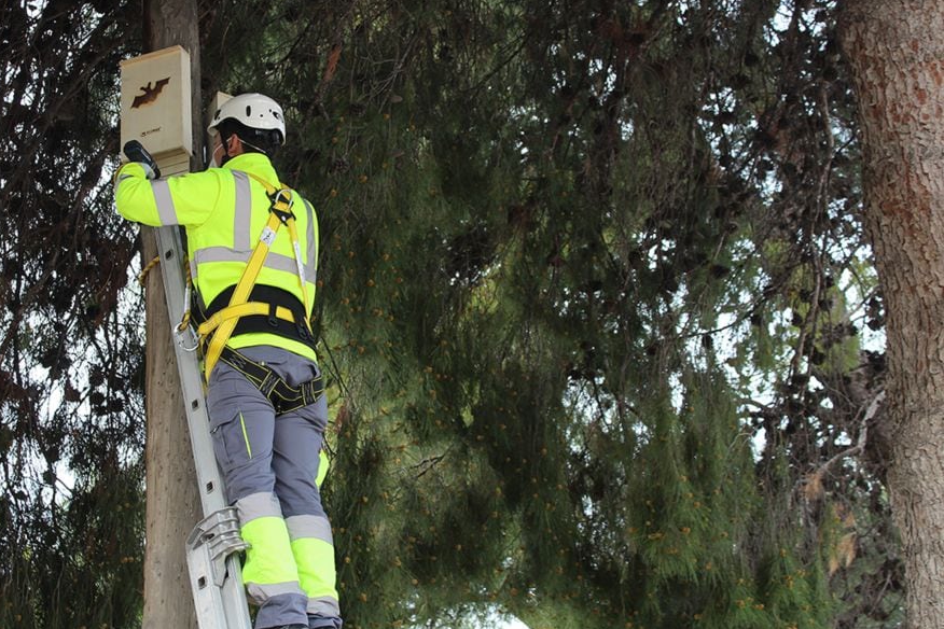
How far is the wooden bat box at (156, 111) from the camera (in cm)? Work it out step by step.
Opposite edges: (159, 49), (162, 175)
True size ≈ 36.1 cm
Apparent size = √((162 - 159)² + (175 - 49)²) = 126 px
Focal length ≈ 1330 px
Distance = focal length · true size / apparent size = 1330 · 36.1 / 126 = 381.1 cm
